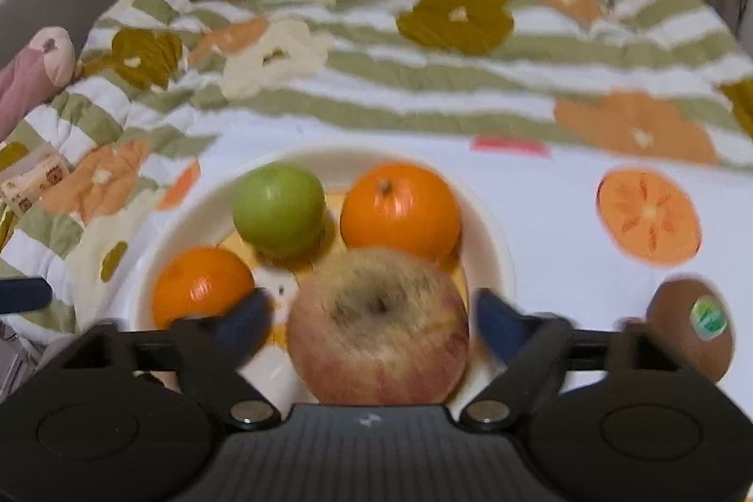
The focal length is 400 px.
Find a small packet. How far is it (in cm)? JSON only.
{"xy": [30, 183], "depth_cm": 57.4}
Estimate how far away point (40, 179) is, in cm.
59.2
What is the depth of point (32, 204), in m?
0.574
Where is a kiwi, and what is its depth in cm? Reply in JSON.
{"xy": [693, 328], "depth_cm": 13.4}
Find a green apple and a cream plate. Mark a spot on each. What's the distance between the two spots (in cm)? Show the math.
Green apple: pixel (279, 209), depth ≈ 20.8 cm
Cream plate: pixel (495, 240), depth ≈ 19.1 cm
Gap across the image ≈ 11.1 cm
Depth gap = 20.8 - 19.1 = 1.7 cm
Straight-line distance = √(gap across the image² + depth gap²) = √(11.1² + 1.7²) = 11.2 cm
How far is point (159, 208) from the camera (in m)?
0.283
